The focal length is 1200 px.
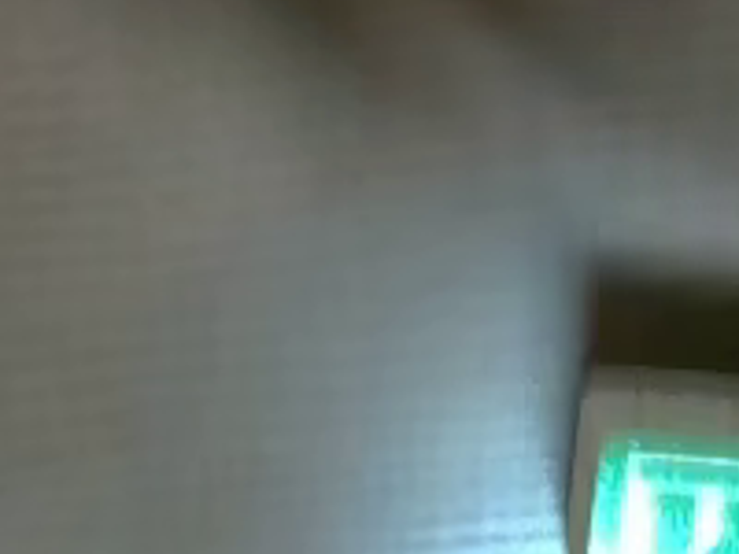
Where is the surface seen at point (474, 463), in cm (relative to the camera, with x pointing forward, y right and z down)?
(17.5, 1.6, 2.7)

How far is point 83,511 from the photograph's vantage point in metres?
0.18

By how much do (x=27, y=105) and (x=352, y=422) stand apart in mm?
60

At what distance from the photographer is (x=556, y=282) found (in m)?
0.17

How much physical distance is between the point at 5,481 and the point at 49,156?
4.7cm

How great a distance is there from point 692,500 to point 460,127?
0.06 m

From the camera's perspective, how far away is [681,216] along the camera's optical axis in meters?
0.17

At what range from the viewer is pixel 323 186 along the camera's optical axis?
0.556ft

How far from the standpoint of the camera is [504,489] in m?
0.17

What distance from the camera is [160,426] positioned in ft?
0.58

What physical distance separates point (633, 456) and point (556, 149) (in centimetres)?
4.6

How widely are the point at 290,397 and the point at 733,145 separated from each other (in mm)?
72

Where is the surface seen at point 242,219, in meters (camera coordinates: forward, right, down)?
(0.172, -0.016, -0.007)

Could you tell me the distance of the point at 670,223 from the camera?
16.5cm

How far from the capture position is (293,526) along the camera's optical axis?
7.06 inches

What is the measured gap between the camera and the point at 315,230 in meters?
0.17

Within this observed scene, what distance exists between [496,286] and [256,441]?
4.1 cm

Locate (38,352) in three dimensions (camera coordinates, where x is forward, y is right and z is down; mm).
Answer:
(178, -45, 11)
